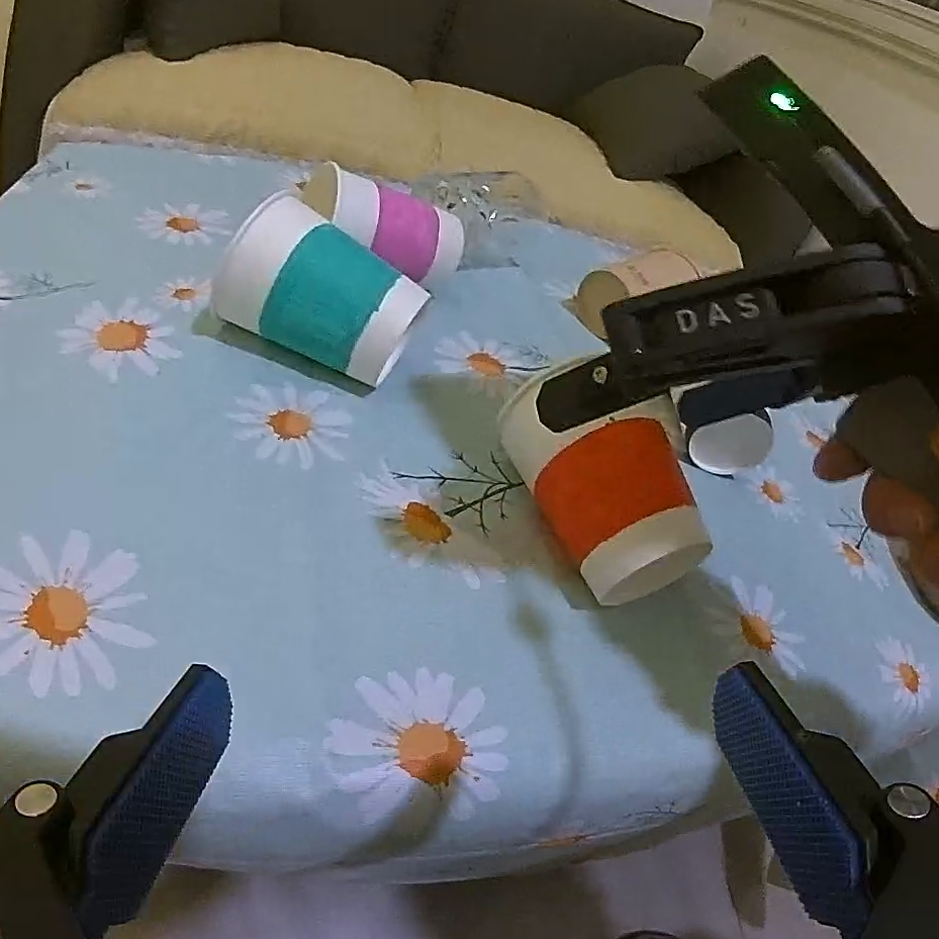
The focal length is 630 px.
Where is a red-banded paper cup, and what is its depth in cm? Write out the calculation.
Position in the image: (611, 491)
Opposite edges: (543, 515), (671, 440)
Span in pixels = √((671 - 543)² + (515 - 440)²) = 148 px
Actual span ≈ 6.2 cm
Distance from the camera = focal length · actual span / span in pixels = 630 · 6.2 / 148 = 26.4 cm
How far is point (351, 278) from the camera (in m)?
0.266
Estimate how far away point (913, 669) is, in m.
0.315
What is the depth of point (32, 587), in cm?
17.3
